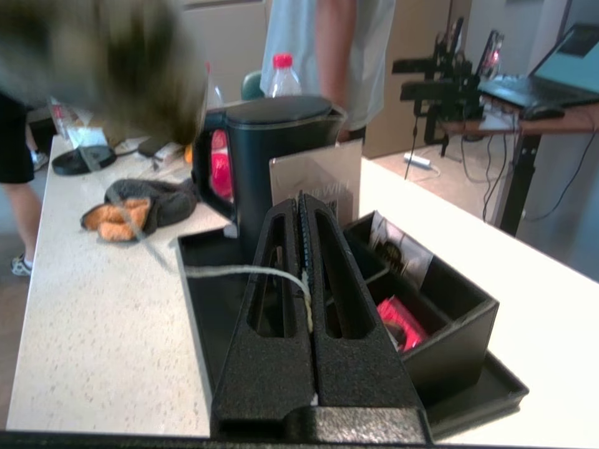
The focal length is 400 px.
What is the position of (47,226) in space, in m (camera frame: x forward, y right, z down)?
(0.638, -0.423, 0.003)

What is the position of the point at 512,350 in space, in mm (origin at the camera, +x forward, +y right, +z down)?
(381, 194, 116)

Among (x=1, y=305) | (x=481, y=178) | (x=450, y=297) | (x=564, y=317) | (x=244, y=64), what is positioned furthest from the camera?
(x=481, y=178)

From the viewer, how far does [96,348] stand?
0.40m

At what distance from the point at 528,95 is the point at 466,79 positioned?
228 millimetres

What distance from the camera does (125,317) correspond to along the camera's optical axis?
44.2 cm

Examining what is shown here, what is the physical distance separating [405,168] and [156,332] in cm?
249.4

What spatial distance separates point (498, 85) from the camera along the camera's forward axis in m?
1.32

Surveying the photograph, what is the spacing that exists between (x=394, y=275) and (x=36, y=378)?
35.6 cm

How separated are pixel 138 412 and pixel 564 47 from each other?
62.44 inches

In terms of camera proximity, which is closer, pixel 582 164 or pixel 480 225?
pixel 480 225

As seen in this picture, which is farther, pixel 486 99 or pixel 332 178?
pixel 486 99

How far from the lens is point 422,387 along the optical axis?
316 millimetres

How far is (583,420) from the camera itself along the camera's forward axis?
322 mm

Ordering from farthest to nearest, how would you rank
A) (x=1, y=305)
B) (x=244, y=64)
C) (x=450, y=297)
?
(x=244, y=64), (x=1, y=305), (x=450, y=297)

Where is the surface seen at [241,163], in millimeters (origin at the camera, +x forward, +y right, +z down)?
(440, -65, -67)

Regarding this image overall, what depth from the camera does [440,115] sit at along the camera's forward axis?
1171mm

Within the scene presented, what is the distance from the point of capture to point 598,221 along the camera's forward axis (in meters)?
1.44

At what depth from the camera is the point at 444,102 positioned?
114.6 centimetres

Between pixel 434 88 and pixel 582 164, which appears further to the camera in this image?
pixel 582 164

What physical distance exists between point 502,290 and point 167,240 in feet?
1.43

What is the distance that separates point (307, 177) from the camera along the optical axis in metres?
0.41

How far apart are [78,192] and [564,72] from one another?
55.06 inches
